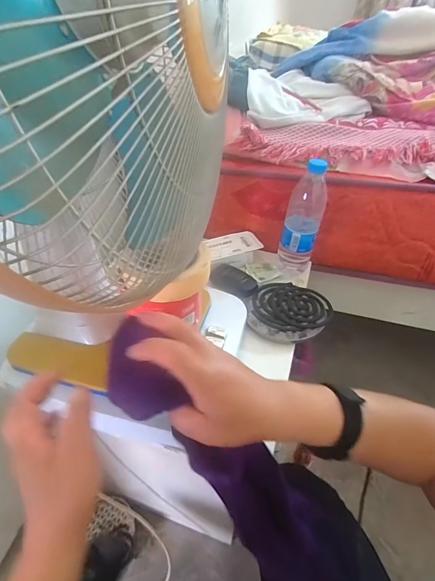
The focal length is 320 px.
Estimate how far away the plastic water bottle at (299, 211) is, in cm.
60.9
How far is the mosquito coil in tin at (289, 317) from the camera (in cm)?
57.2
